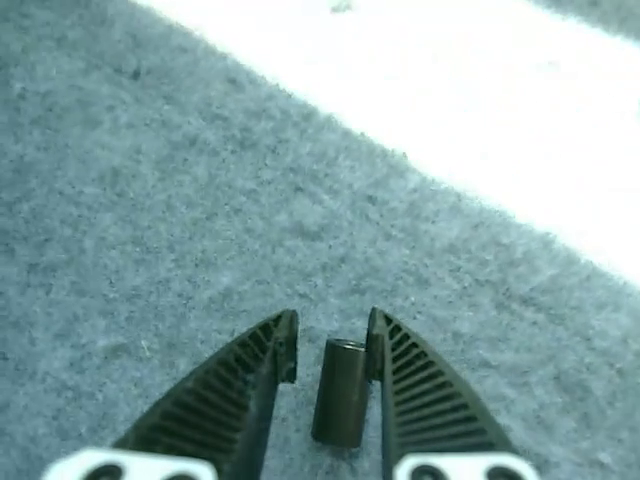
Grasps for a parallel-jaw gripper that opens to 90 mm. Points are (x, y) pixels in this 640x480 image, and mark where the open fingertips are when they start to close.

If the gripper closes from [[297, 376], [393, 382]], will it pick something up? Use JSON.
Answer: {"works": true}

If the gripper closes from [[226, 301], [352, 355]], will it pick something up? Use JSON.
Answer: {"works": false, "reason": "finger_hits_object"}

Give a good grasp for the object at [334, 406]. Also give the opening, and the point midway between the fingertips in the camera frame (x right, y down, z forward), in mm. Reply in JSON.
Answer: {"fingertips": [[294, 375], [401, 401]], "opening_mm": 40, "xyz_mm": [5, 53, 162]}

